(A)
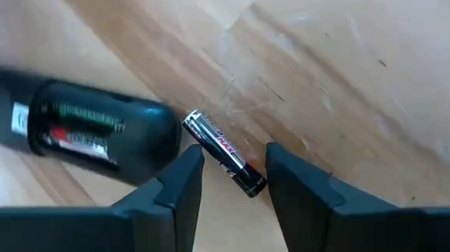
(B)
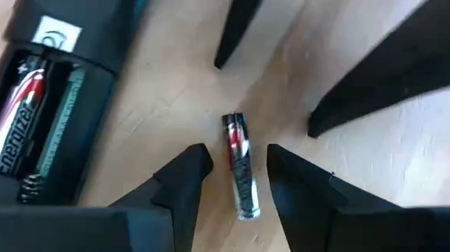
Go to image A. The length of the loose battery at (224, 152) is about 1.5 in.
